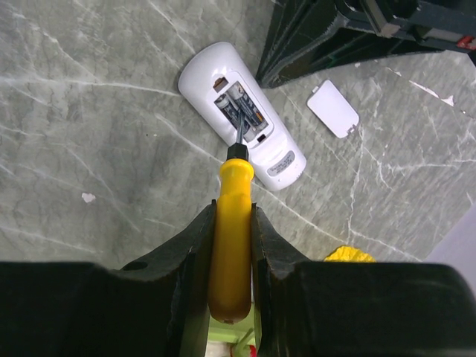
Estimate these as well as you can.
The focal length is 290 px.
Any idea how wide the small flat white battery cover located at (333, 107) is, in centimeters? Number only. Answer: 2.8
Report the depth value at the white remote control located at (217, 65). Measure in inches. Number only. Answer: 7.3
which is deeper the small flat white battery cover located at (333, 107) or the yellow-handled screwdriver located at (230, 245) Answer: small flat white battery cover
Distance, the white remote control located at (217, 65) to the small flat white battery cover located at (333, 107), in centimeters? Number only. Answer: 12.3
